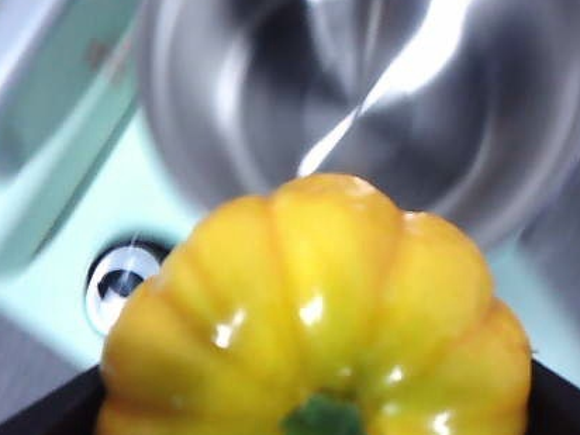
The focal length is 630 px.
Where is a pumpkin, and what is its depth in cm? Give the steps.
Pixel: (314, 379)
Edge pixels: (102, 370), (530, 370)
Apparent size = 530 - 102 = 428 px
Actual size ≈ 6.9 cm
Depth = focal length · actual size / apparent size = 630 · 6.9 / 428 = 10.2 cm
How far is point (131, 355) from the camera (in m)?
0.099
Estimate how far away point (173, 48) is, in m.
0.232
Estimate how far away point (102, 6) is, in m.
0.269
